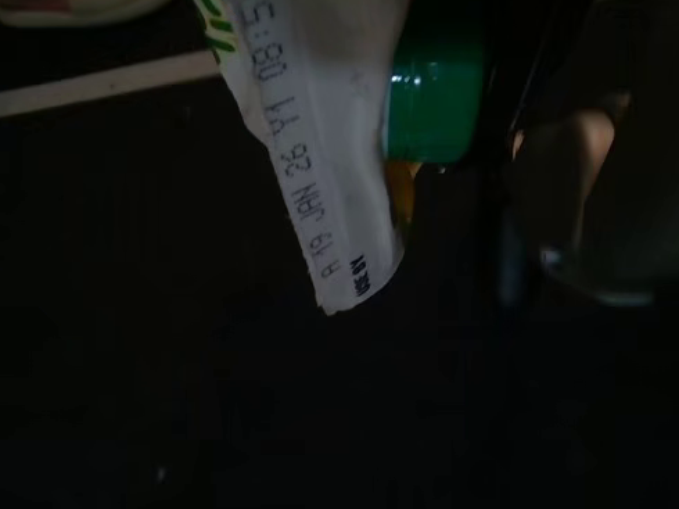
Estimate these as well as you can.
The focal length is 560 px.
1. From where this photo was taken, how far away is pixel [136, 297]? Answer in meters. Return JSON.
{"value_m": 0.524}
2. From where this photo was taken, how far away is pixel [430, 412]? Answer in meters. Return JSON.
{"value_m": 0.507}
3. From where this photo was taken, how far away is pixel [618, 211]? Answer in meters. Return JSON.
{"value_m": 0.200}
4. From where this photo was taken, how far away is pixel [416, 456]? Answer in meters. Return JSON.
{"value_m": 0.508}
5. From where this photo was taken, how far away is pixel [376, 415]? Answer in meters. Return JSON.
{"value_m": 0.509}
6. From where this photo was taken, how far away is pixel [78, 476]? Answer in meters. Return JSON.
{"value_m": 0.542}
